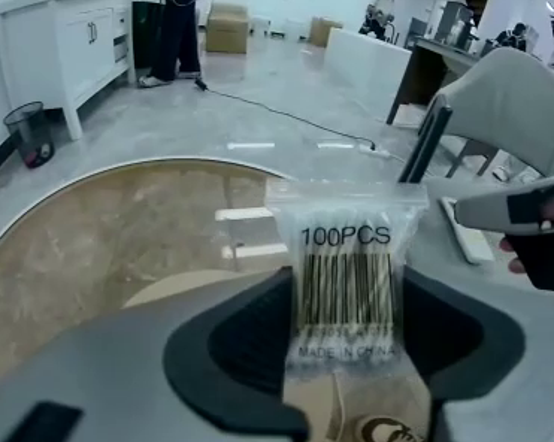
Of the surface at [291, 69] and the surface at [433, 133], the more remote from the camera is the surface at [291, 69].
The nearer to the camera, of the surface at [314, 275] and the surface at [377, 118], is the surface at [314, 275].
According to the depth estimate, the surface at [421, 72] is 4.1 ft from the camera.
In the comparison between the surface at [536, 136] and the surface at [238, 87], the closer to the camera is the surface at [536, 136].
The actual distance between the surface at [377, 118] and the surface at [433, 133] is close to 5.5 ft.
